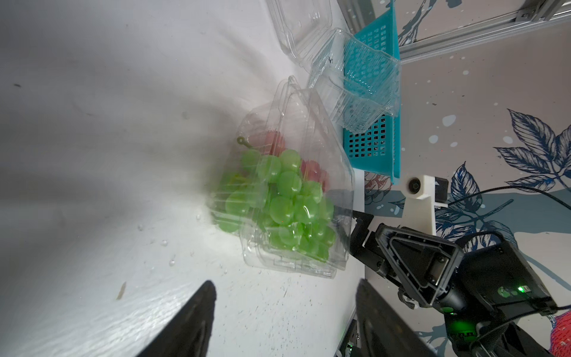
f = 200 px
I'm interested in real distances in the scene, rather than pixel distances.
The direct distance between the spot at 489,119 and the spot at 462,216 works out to 26 cm.
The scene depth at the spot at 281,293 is 25 cm.
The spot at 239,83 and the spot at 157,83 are 8 cm apart.
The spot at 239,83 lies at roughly 19 cm from the camera.
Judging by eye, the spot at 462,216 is 57 cm from the camera.
